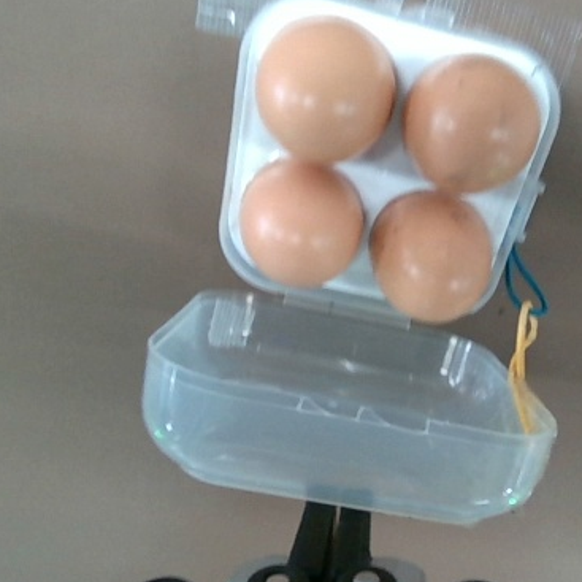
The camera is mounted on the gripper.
**Question:** How wide does the egg at <327, 88> measure?
Options: 41 millimetres | 21 millimetres
**Answer:** 41 millimetres

**Question:** How much is the distance from the egg at <327, 88> to the box at <389, 178>?
Options: 71 millimetres | 40 millimetres
**Answer:** 40 millimetres

